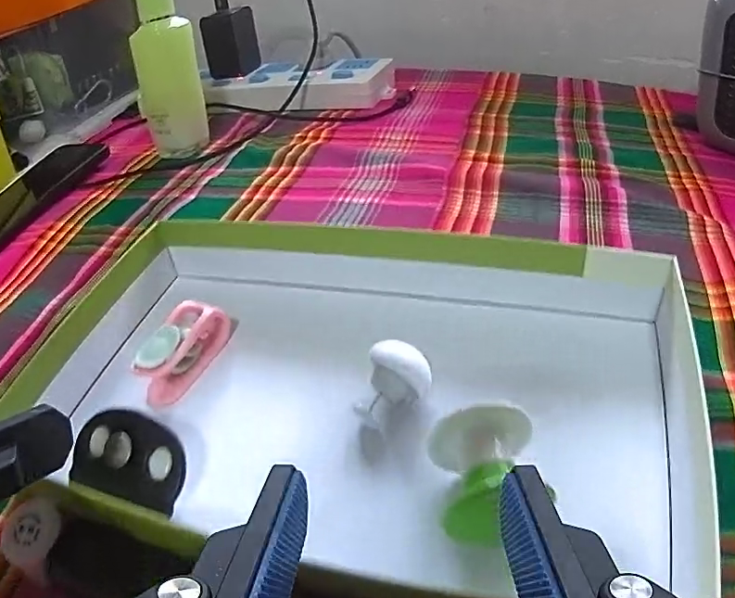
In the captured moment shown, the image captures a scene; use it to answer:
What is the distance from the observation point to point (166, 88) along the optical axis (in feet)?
1.309

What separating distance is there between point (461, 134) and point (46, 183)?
32.9 centimetres

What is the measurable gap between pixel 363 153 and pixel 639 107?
254mm

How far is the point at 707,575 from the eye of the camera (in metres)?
0.111

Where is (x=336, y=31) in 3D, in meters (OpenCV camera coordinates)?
(-0.038, -0.312, 0.615)

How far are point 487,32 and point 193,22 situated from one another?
0.366 meters

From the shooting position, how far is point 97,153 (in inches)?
16.97

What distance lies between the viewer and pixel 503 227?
297 millimetres

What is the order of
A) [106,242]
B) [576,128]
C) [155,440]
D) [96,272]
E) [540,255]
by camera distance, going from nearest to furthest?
[155,440]
[540,255]
[96,272]
[106,242]
[576,128]

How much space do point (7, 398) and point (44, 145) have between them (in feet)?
1.574

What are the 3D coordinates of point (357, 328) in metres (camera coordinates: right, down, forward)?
(-0.004, 0.013, 0.244)

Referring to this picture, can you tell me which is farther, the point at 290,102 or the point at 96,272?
the point at 290,102

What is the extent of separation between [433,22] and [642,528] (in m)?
0.573

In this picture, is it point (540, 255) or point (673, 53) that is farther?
point (673, 53)

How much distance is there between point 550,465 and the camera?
0.179m

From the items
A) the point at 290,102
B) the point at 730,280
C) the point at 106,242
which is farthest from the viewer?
the point at 290,102

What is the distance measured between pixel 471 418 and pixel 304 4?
0.596 metres

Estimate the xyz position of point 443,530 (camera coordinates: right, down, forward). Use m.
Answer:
(0.023, 0.072, 0.166)

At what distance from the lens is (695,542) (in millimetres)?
125

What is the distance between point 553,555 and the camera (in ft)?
0.269

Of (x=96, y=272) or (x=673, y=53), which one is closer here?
(x=96, y=272)

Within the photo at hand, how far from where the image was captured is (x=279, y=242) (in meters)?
0.260

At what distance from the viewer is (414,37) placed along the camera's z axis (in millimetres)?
597
